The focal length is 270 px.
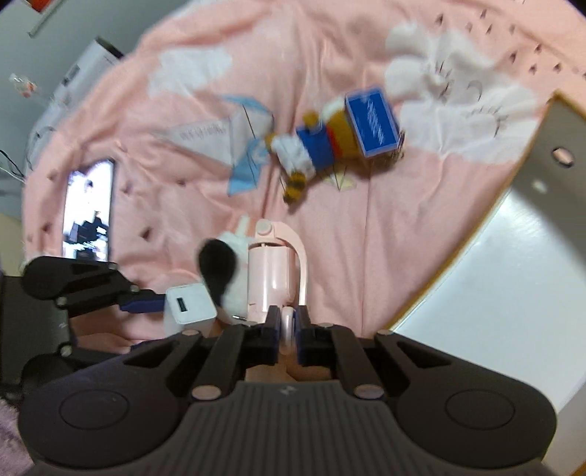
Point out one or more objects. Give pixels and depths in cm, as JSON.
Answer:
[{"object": "white box", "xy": [90, 69], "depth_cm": 50.7}]

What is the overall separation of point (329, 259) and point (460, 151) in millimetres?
179

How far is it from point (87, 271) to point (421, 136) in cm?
33.6

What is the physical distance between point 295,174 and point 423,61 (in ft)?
0.699

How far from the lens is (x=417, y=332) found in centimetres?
22.8

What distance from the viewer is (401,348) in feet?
0.252

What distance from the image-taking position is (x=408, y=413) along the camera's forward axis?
0.148 ft

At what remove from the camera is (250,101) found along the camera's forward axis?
0.257 m

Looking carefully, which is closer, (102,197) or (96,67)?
(102,197)

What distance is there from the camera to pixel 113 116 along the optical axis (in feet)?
0.823

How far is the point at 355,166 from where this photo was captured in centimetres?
28.5

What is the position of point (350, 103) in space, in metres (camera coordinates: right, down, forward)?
(0.051, -0.120, 0.224)

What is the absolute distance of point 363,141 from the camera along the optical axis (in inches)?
9.26

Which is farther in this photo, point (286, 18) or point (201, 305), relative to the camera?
point (286, 18)

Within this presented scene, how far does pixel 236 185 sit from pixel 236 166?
22mm

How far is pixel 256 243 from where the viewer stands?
0.163m

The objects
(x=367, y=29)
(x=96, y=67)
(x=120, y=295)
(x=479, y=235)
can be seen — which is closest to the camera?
(x=120, y=295)

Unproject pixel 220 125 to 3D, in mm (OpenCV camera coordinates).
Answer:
(-73, -115, 261)
